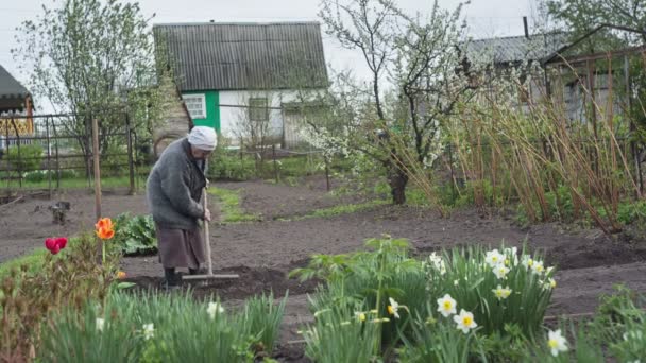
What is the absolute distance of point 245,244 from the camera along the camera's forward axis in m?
10.8

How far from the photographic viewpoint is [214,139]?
7.30 m

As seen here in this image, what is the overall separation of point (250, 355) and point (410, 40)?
11.0 metres

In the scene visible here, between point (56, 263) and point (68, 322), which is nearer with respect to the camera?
point (68, 322)

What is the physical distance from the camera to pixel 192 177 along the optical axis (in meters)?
7.58

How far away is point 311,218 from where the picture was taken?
1428 cm

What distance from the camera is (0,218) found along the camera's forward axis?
16.4m

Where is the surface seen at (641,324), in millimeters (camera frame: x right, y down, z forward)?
(1247, 560, 3650)

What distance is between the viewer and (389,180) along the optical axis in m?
14.6

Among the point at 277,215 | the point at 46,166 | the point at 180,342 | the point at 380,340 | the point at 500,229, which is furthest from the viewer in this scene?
the point at 46,166

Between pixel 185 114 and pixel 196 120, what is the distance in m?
7.22

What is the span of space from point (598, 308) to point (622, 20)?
26014 mm

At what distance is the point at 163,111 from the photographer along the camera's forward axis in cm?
2753

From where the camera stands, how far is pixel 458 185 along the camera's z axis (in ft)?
46.7

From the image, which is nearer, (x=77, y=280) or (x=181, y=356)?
(x=181, y=356)

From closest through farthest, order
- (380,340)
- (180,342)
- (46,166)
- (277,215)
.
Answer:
(180,342), (380,340), (277,215), (46,166)

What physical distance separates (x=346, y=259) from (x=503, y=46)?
129 ft

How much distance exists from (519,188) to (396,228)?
5.67ft

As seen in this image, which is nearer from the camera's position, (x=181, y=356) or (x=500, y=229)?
(x=181, y=356)

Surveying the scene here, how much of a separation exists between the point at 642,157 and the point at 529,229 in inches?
133

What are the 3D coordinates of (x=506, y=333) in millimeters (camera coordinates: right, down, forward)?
(819, 681, 4160)

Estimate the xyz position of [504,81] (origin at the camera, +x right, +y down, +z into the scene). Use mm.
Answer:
(2776, -1539, 14273)

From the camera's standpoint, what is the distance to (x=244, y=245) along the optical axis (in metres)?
10.7
